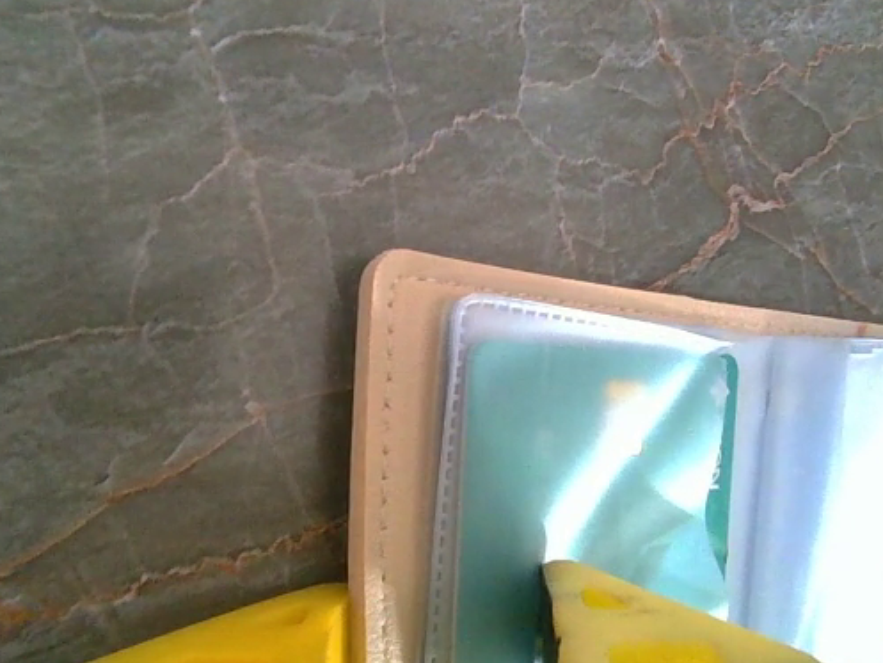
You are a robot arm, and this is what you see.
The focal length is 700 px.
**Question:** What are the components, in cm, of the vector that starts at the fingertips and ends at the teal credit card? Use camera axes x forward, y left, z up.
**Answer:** (0.6, -2.1, 2.0)

